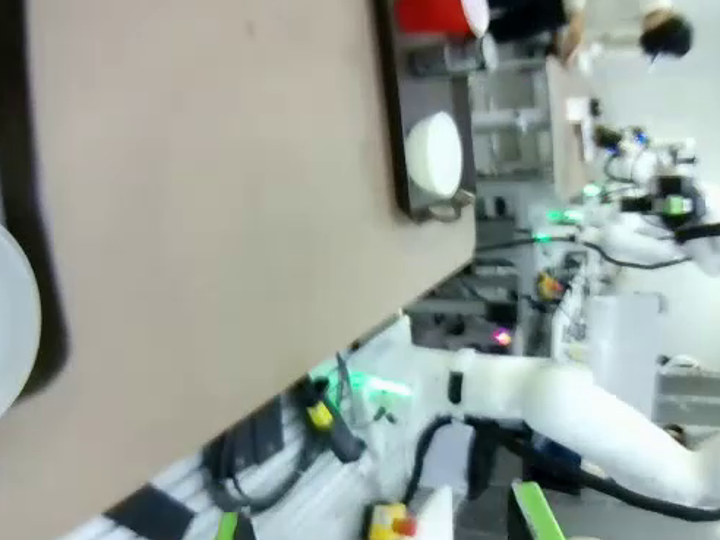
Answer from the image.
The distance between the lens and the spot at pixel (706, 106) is 341 cm.
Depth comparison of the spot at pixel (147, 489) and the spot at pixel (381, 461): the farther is the spot at pixel (381, 461).
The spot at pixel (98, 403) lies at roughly 34 cm from the camera.
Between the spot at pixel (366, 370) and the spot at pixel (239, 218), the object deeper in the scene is the spot at pixel (366, 370).
